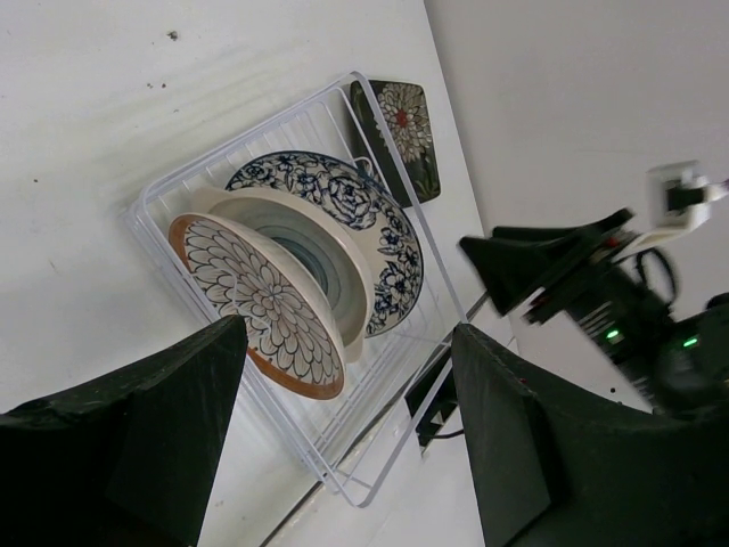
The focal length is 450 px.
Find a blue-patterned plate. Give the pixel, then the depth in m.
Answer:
(382,228), 0.417 m

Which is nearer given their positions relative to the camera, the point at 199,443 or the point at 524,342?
the point at 199,443

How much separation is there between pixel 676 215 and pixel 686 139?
1.631 feet

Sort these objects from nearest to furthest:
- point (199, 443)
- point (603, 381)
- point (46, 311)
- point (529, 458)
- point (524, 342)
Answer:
1. point (529, 458)
2. point (199, 443)
3. point (46, 311)
4. point (603, 381)
5. point (524, 342)

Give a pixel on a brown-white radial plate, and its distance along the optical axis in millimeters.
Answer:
(262, 302), 428 millimeters

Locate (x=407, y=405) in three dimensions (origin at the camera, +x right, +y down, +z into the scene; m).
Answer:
(0.069, 0.208, 0.731)

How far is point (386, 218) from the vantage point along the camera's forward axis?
0.41m

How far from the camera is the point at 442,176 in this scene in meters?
0.83

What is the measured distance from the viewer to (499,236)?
438 mm

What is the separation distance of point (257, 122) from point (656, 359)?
470 millimetres

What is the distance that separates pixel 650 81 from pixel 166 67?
0.67 metres

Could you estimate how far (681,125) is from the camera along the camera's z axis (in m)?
0.67

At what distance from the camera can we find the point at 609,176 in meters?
0.76

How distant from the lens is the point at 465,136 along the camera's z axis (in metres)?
0.89

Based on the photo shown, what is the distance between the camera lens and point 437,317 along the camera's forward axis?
809 mm

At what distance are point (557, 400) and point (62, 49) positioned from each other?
0.48 meters

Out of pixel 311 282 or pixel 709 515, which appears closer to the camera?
pixel 709 515

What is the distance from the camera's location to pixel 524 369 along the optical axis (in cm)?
9.8

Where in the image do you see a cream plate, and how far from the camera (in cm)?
[342, 256], 38.0 cm

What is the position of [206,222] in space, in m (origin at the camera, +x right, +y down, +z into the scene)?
(-0.128, -0.045, 0.363)
